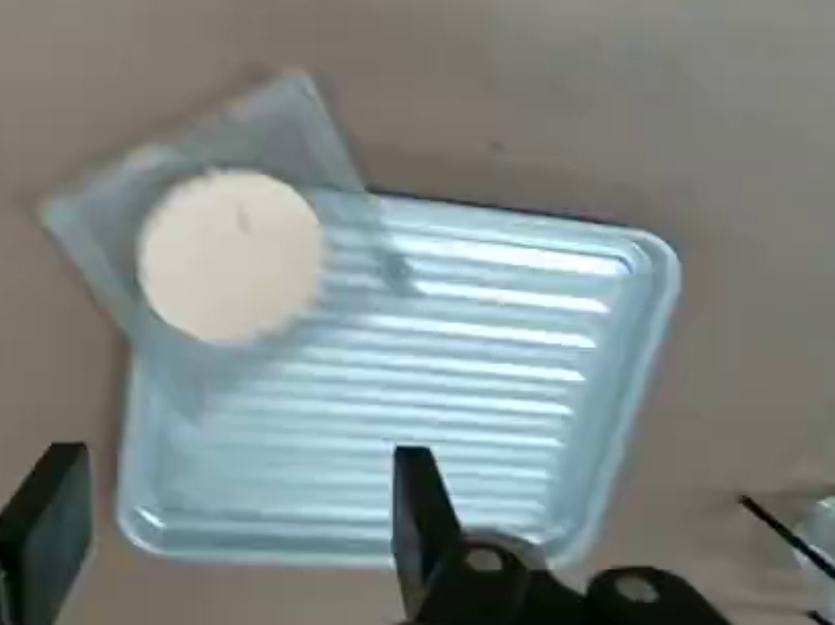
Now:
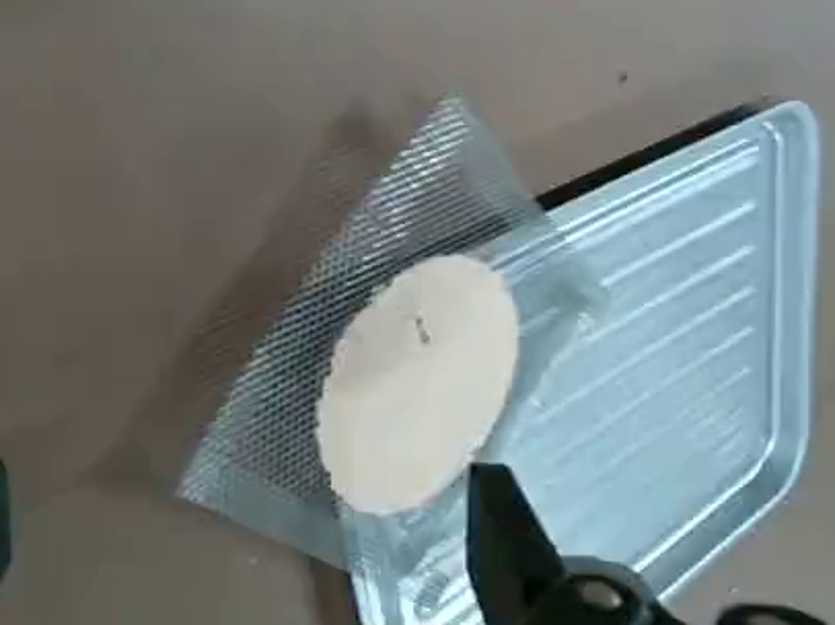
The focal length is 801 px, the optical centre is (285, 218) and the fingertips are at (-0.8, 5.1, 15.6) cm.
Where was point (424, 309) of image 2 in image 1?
[250, 208]
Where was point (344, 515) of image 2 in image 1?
[141, 304]
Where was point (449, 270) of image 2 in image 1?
[276, 192]
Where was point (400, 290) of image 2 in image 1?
[232, 182]
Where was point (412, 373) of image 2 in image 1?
[225, 244]
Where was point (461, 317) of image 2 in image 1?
[277, 231]
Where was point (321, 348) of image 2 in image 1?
[163, 185]
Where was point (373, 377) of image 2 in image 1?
[195, 228]
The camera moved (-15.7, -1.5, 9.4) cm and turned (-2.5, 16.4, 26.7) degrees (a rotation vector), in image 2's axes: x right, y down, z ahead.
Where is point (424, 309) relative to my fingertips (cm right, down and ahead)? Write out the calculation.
Same point in image 1: (250, 208)
Lens distortion: small
Corrected for the turn = (250, 208) rotated by (2.5, -16.4, -26.7) degrees = (10, 245)
Disparity in x = 10 − 424 = -414 px
Pixels from centre = 10 − 285 = -275 px
Depth = (focal length × move right − pixels from centre × move ahead) ÷ disparity = (801 × (-15.7) − (-275) × 9.4) ÷ (-414) = (-12575.7 − (-2585)) ÷ (-414) = -9990.7 ÷ (-414) = 24.1 cm
Right of the camera = (x − centre x) × depth ÷ focal length = (424 − 285) × 24.1 ÷ 801 = 4.2 cm
Down from the camera = (y − centre y) × depth ÷ focal length = (309 − 218) × 24.1 ÷ 801 = 2.7 cm
Offset = (right, down, depth) − fingertips = (4.2, 2.7, 24.1) − (-0.8, 5.1, 15.6) = (5.0, -2.4, 8.5) cm
Would the fingertips close on that exact spot? no
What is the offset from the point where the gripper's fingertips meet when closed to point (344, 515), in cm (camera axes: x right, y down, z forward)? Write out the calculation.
Same point in image 1: (141, 304)
Lens distortion: small
Corrected for the turn = (141, 304) rotated by (2.5, -16.4, -26.7) degrees = (-52, 392)
Disparity in x = -52 − 344 = -396 px
Pixels from centre = -52 − 285 = -337 px
Depth = (focal length × move right − pixels from centre × move ahead) ÷ disparity = (801 × (-15.7) − (-337) × 9.4) ÷ (-396) = (-12575.7 − (-3167.8)) ÷ (-396) = -9407.9 ÷ (-396) = 23.8 cm
Right of the camera = (x − centre x) × depth ÷ focal length = (344 − 285) × 23.8 ÷ 801 = 1.8 cm
Down from the camera = (y − centre y) × depth ÷ focal length = (515 − 218) × 23.8 ÷ 801 = 8.8 cm
Offset = (right, down, depth) − fingertips = (1.8, 8.8, 23.8) − (-0.8, 5.1, 15.6) = (2.6, 3.7, 8.2) cm
Would the fingertips close on that exact spot? no
